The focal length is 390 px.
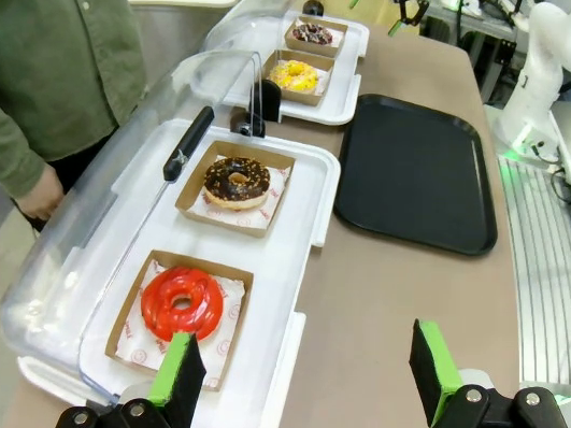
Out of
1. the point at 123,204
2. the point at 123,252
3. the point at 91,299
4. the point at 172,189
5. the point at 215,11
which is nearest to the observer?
the point at 91,299

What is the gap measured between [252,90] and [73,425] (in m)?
0.55

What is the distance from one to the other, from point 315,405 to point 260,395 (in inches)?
2.39

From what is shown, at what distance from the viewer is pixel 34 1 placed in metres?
0.36

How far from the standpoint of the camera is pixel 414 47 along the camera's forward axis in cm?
94.0

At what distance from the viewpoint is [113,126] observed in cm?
61.6

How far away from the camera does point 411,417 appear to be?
1.249ft

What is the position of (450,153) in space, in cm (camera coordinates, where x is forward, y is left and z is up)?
(66.9, -30.2, 11.2)

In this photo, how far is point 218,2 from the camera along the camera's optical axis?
105.4cm

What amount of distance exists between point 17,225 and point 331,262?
1.65 meters

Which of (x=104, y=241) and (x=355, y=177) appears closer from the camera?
(x=104, y=241)

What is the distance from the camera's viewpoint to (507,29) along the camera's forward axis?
167.3 cm

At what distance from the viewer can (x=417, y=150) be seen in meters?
0.66

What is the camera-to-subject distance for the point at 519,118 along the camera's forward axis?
2.834 feet

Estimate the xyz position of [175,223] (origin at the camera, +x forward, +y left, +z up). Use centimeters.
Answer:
(50.7, 14.6, -1.2)

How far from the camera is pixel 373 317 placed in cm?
45.6

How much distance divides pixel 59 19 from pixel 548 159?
112.2 centimetres

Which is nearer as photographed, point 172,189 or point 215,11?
point 172,189

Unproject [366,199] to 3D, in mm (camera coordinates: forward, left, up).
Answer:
(576, -121, 22)

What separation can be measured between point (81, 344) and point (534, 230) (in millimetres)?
887

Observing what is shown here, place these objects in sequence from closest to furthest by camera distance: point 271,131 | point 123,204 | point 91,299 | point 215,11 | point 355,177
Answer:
point 91,299 → point 123,204 → point 355,177 → point 271,131 → point 215,11

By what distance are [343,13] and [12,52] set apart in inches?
52.48

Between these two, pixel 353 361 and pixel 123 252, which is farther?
pixel 353 361
